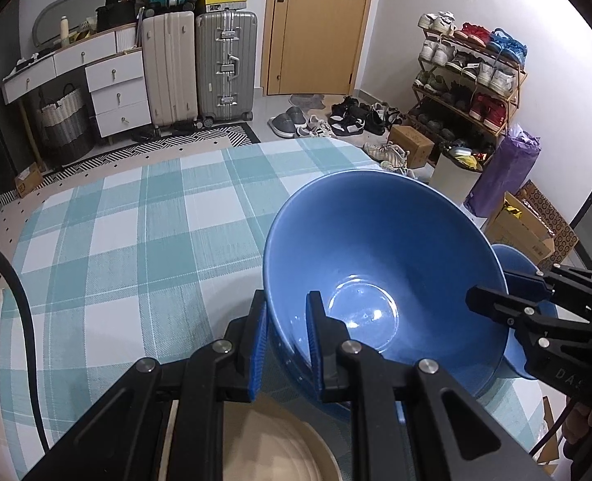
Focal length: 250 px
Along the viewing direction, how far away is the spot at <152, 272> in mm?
314 mm from the camera.
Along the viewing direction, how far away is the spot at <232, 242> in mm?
368 mm from the camera.
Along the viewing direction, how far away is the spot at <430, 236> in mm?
228 mm from the camera.
